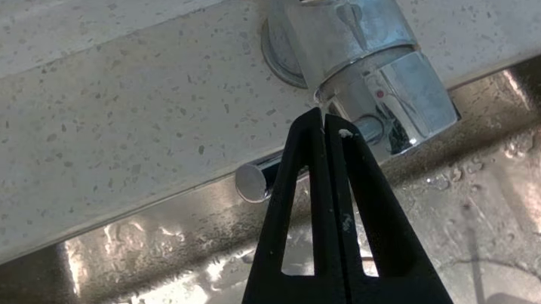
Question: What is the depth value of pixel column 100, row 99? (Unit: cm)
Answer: roughly 25.2cm

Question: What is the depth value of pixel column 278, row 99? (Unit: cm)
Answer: roughly 24.9cm

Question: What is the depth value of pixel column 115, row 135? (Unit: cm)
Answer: roughly 24.5cm

